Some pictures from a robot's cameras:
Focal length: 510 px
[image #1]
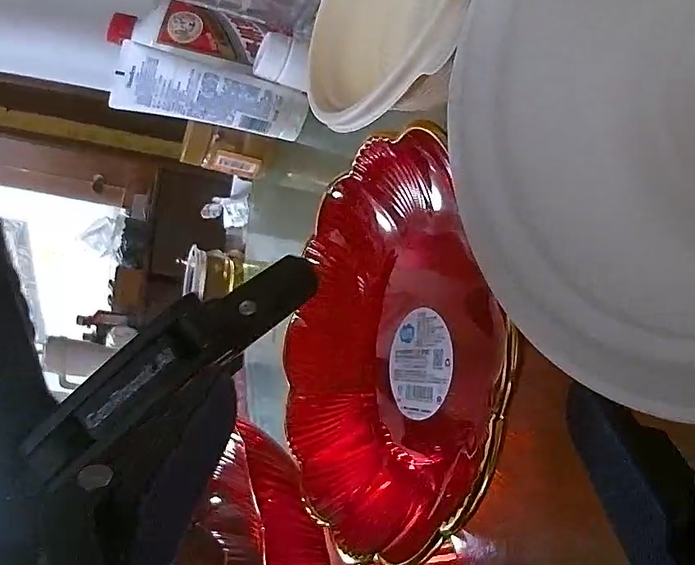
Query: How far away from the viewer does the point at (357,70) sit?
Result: The camera is 0.226 meters from the point at (357,70).
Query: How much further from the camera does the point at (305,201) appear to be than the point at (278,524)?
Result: The point at (305,201) sits 0.198 meters further back.
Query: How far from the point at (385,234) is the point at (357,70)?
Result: That's roughly 0.085 meters.
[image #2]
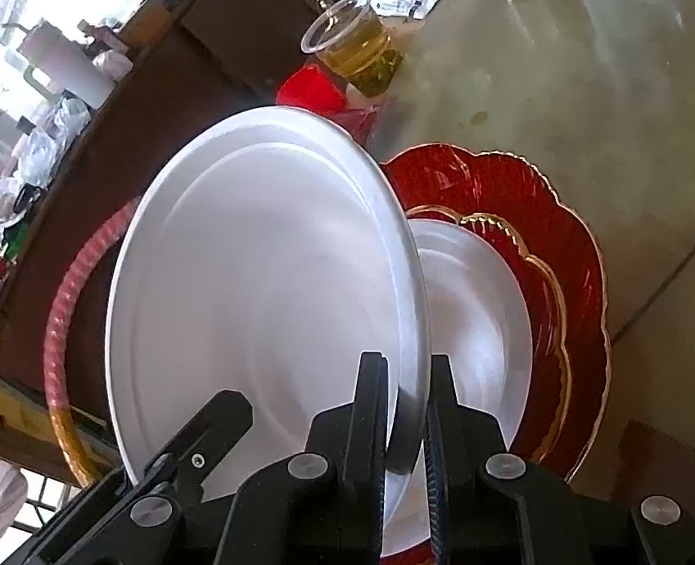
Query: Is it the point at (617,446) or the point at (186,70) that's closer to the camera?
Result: That's the point at (617,446).
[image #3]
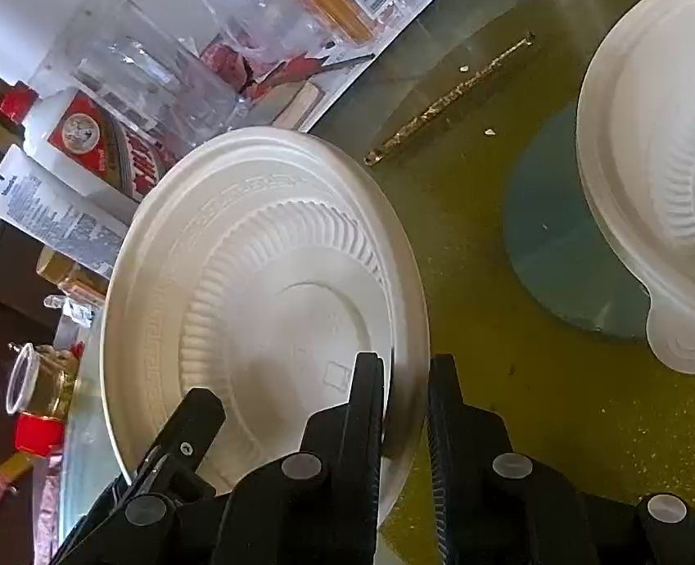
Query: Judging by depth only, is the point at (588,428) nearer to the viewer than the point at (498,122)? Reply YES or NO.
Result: YES
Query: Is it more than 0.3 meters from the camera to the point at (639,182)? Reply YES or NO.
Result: NO
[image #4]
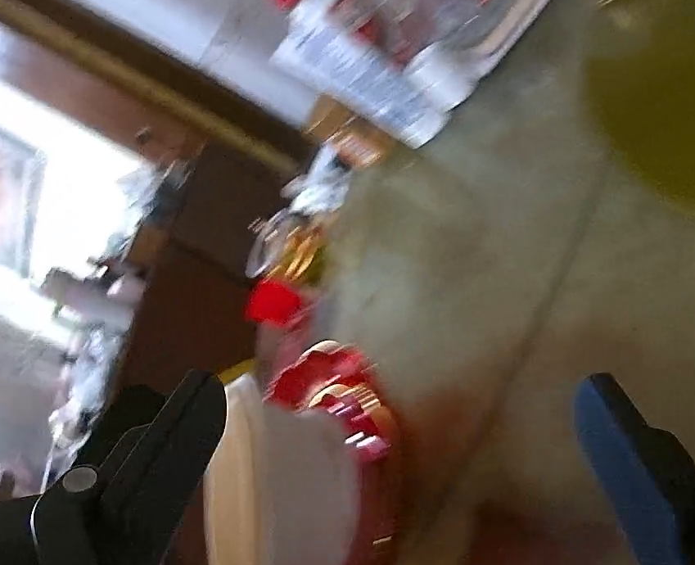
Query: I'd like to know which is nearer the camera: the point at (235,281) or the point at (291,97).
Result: That would be the point at (235,281).
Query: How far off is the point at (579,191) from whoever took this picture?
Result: It's about 0.295 meters away.
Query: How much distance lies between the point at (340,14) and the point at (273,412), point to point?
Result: Roughly 0.360 meters.
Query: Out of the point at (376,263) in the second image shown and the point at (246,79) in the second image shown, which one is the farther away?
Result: The point at (246,79) in the second image shown is deeper.
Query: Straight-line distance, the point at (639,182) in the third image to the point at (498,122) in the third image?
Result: Approximately 0.108 meters.
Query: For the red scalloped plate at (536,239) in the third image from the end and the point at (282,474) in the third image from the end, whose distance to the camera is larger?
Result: The red scalloped plate at (536,239) in the third image from the end.
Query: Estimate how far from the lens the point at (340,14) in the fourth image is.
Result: I'd say 0.421 meters.
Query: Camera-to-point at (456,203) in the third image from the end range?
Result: Depth: 0.212 meters.
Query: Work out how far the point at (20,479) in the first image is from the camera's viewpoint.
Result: It's about 0.120 meters away.
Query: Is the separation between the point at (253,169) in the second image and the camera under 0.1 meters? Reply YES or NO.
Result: NO
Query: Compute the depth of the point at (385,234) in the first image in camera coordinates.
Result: It's 0.203 meters away.
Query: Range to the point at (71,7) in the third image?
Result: Estimated at 1.303 meters.
